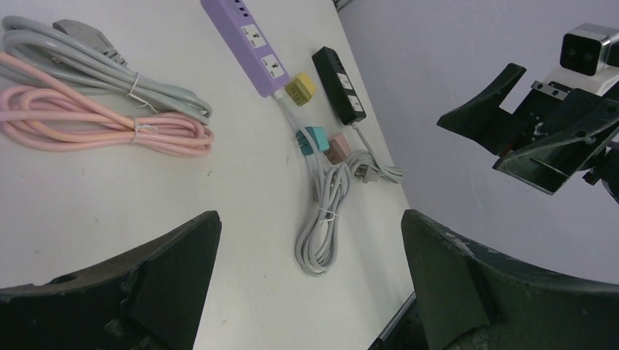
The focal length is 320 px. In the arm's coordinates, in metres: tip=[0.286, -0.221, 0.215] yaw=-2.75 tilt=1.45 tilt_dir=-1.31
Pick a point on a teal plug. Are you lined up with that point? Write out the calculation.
Teal plug: at (317, 133)
Going straight down, the gripper lands at: (138, 278)
Offset right in the image ≈ 0.199 m
Offset up in the image ≈ 0.249 m
Image right, in the arm's axes = (cos(yaw), sin(yaw)) = (cos(-2.75), sin(-2.75)) = (-0.924, -0.382)
Image up, in the arm's axes = (-sin(yaw), cos(yaw)) = (0.382, -0.924)
Move = offset right * image right + offset up * image up = 0.199 * (-0.924, -0.382) + 0.249 * (0.382, -0.924) = (-0.089, -0.306) m
Target = tip + move = (0.286, -0.221) + (-0.089, -0.306) = (0.197, -0.527) m
Length of the move = sqrt((-0.089)^2 + (-0.306)^2) = 0.319 m
Lined up (within 0.02 m)? 0.319 >= 0.02, so no
